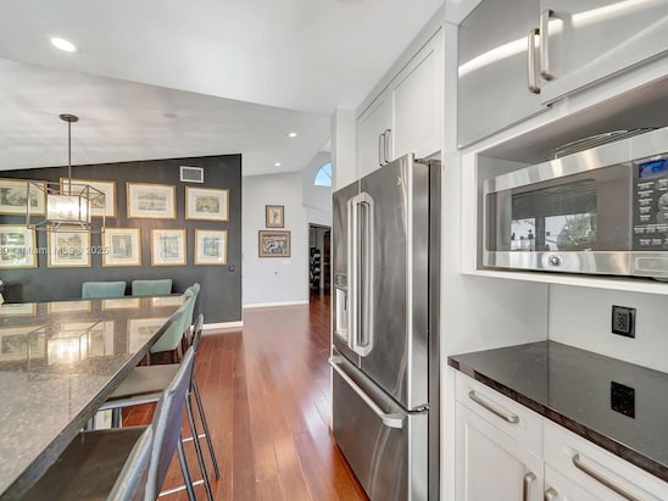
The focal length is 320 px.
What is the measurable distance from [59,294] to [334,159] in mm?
5308

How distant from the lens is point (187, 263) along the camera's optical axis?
18.1 ft

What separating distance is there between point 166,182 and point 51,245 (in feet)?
6.43

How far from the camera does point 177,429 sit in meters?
1.06

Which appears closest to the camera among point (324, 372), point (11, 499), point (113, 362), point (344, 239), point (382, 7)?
point (11, 499)

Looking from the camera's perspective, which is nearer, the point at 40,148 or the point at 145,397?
the point at 145,397

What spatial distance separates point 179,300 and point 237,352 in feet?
7.45

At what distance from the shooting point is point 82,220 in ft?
11.5

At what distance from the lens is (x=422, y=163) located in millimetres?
1330

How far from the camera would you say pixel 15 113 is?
331 centimetres

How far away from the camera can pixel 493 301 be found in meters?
1.43

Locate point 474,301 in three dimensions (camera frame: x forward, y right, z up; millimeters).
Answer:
(1395, 632, -230)

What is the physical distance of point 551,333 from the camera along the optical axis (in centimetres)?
153

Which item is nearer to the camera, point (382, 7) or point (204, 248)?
point (382, 7)

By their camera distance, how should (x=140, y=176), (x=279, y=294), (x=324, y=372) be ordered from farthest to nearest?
1. (x=279, y=294)
2. (x=140, y=176)
3. (x=324, y=372)

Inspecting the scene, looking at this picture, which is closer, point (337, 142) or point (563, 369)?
point (563, 369)

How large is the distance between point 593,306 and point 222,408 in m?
2.78

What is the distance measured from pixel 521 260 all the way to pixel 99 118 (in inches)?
172

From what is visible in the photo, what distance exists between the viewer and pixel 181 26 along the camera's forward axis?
4.97ft

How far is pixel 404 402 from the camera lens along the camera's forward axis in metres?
1.35

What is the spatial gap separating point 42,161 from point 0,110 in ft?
6.25

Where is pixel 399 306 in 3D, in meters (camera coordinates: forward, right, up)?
(1.38, 0.29, -0.25)

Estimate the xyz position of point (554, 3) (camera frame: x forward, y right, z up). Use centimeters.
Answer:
(94, 67, 75)
